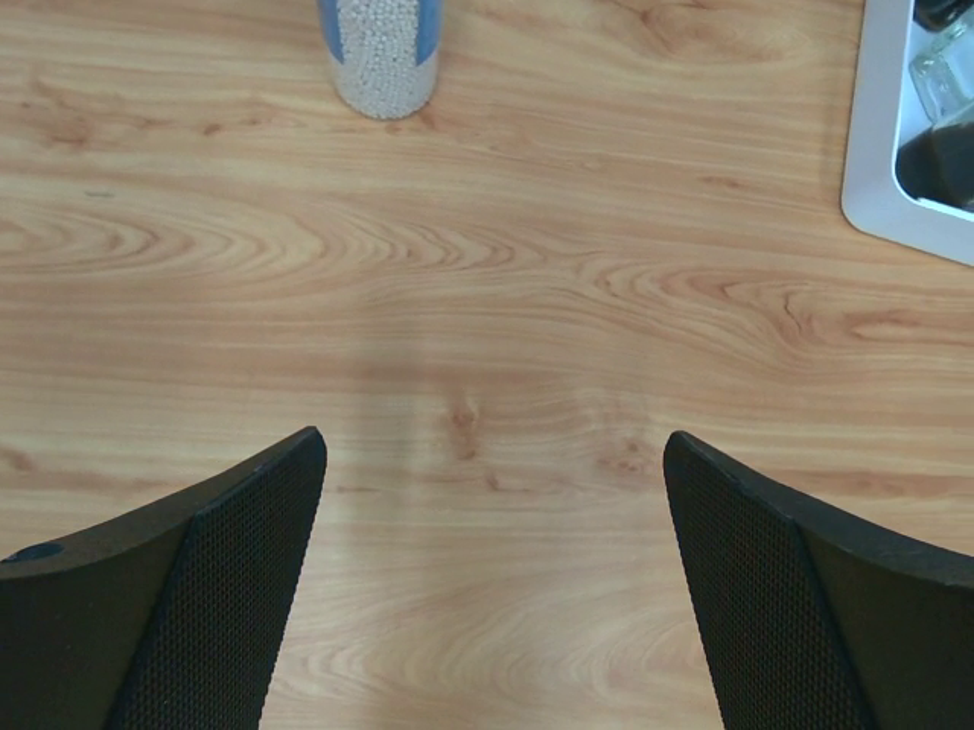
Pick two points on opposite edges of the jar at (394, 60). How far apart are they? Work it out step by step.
Real span ≈ 5.3 cm
Endpoints: (329, 60), (436, 60)
Apparent span = 436 - 329 = 107 px
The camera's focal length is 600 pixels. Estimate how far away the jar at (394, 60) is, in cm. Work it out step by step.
Depth = focal length · real span / apparent span = 600 · 5.3 / 107 = 29.7 cm
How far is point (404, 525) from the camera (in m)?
0.296
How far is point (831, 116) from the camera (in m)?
0.379
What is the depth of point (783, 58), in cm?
38.1
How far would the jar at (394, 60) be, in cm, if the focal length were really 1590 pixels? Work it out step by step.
Depth = focal length · real span / apparent span = 1590 · 5.3 / 107 = 78.8 cm
